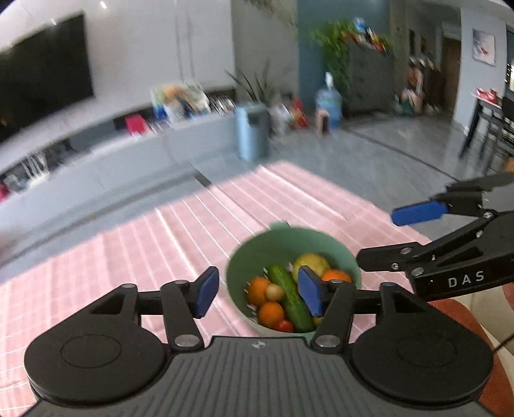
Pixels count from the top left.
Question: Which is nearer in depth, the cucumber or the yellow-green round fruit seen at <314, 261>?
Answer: The cucumber

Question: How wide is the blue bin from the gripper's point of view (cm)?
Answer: 23.0 centimeters

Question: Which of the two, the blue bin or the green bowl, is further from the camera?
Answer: The blue bin

